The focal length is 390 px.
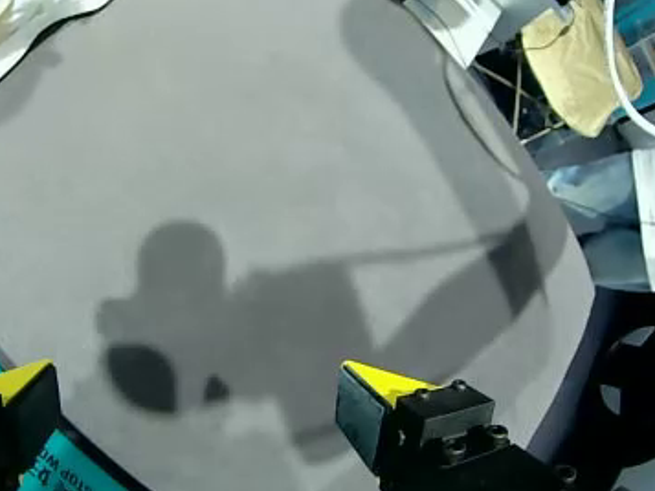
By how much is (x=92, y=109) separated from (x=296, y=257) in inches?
8.86

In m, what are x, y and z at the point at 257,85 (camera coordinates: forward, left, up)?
(0.345, 0.061, 0.153)

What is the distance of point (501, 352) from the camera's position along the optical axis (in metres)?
0.447

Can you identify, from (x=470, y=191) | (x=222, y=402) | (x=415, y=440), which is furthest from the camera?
(x=470, y=191)

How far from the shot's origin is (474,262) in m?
0.434

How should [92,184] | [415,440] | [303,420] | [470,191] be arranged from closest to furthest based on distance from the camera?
[415,440], [92,184], [303,420], [470,191]

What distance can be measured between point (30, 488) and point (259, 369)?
20.7cm

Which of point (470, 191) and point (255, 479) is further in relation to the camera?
point (470, 191)

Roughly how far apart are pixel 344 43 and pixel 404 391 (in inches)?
15.54

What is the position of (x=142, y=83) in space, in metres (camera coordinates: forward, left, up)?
(0.298, 0.160, 0.148)

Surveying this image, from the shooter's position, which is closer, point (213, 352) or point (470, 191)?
point (213, 352)

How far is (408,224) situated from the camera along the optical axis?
397 mm

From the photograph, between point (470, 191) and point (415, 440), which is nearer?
point (415, 440)

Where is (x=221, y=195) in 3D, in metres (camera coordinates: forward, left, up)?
(0.319, 0.090, 0.043)

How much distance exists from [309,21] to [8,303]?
0.413 m

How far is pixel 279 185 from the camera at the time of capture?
0.342m

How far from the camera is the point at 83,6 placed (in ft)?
0.875

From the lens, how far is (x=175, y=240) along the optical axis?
11.75 inches

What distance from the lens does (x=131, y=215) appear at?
28.5cm

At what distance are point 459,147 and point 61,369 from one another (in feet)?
1.558

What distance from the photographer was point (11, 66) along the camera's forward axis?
0.792 feet

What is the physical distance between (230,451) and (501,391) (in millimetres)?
344

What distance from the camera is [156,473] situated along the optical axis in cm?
26.9
